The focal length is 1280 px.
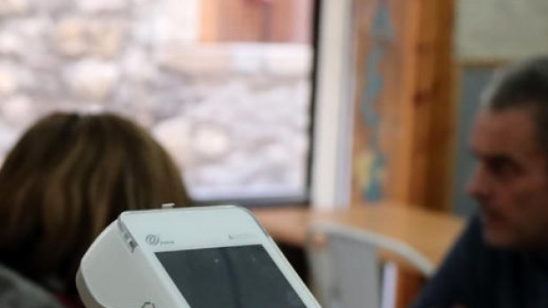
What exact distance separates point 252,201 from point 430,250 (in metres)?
1.11

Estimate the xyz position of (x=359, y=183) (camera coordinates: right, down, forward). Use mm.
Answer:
(292, 100, 4377)

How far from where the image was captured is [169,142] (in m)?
4.21

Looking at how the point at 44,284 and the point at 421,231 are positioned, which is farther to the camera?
the point at 421,231

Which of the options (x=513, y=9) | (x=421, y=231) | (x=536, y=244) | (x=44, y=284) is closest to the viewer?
(x=44, y=284)

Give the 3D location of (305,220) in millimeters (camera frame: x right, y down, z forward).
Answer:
(94, 198, 3811)

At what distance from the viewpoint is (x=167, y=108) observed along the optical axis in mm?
4190

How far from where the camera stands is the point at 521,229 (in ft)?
7.72

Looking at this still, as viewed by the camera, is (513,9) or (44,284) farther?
(513,9)

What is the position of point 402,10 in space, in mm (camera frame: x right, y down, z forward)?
(420, -470, 4191)

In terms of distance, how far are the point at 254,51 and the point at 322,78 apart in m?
0.27

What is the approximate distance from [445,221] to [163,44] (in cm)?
107

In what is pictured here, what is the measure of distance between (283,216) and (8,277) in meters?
2.23

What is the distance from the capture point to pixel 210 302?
0.72 metres

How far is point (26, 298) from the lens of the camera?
168 cm

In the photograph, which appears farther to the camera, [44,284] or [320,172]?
[320,172]

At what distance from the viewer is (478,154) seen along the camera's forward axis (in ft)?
8.34

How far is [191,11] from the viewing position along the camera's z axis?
416cm

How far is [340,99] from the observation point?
438cm

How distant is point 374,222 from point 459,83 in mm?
713

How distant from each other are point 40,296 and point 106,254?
0.99m

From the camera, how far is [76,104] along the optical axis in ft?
13.2

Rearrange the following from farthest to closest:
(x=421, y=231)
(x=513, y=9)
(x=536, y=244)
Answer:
(x=513, y=9) > (x=421, y=231) > (x=536, y=244)
